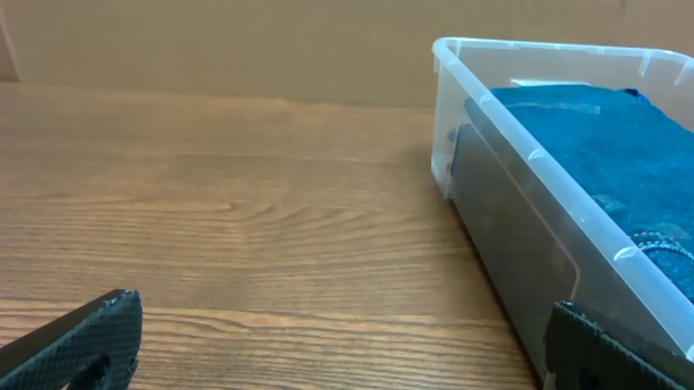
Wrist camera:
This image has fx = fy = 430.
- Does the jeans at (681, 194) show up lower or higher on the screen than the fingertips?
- higher
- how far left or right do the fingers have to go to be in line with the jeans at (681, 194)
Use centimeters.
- 19.8 centimeters to the right
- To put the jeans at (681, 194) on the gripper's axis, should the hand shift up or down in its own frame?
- down
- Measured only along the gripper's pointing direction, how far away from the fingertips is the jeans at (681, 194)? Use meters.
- 0.149 meters
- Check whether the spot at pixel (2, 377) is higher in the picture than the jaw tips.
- no
